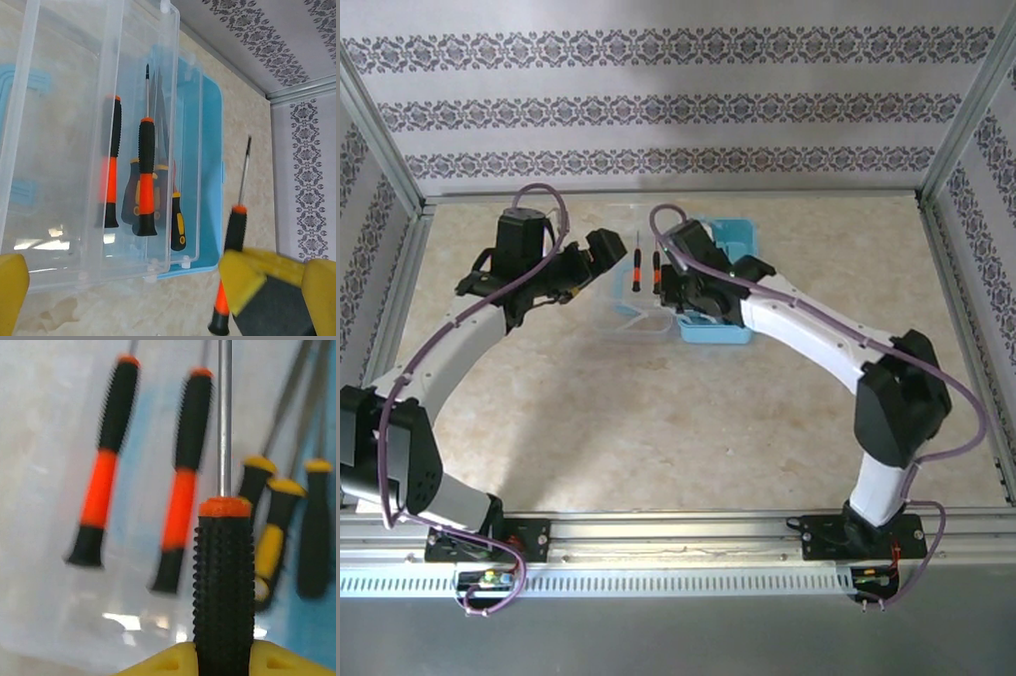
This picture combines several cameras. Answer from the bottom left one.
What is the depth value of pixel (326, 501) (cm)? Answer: about 16.8 centimeters
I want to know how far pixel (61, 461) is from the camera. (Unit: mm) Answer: about 332 millimeters
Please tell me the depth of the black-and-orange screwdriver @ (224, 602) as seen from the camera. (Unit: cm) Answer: about 8.2 centimeters
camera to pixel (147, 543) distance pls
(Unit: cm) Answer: about 28.8 centimeters
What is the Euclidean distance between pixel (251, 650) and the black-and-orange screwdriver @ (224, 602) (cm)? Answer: about 1.3 centimeters
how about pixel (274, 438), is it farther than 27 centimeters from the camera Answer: no
